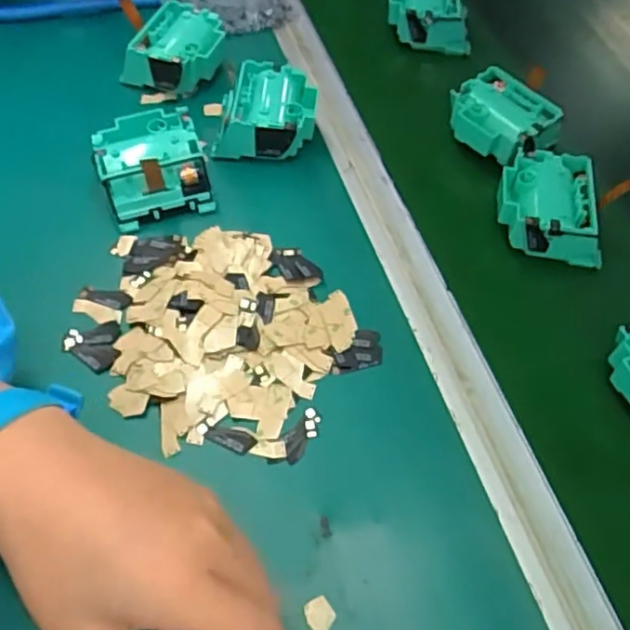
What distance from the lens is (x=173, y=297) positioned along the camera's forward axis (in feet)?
1.37

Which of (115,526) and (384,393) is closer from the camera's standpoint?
(115,526)

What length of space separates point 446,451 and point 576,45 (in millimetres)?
571

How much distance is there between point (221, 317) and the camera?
0.41 m

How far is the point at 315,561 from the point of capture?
1.130 ft

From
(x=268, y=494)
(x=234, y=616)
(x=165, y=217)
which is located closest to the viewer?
(x=234, y=616)

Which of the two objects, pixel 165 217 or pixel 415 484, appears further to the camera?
pixel 165 217

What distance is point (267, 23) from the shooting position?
0.60 meters

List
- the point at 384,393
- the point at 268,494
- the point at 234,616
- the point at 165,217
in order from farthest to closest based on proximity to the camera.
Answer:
the point at 165,217 > the point at 384,393 > the point at 268,494 > the point at 234,616

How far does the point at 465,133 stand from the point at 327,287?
7.24 inches

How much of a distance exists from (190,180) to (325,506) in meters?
0.25

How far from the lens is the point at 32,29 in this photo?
0.60 metres

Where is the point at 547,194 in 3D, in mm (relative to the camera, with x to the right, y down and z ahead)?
(171, -88, 463)

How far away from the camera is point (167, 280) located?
1.417 ft

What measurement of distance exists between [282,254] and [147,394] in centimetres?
13.9

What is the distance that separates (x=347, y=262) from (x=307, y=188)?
82mm

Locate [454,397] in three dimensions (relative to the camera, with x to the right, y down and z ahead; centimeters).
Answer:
(8.9, 5.2, 40.2)

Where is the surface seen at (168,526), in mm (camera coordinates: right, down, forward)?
(-58, 84, 250)

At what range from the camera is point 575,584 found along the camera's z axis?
34.1 centimetres

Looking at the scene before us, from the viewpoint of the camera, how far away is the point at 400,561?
347 mm

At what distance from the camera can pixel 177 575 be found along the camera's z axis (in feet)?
0.79

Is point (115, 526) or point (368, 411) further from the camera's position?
point (368, 411)

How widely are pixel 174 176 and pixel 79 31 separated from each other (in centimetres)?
26.4
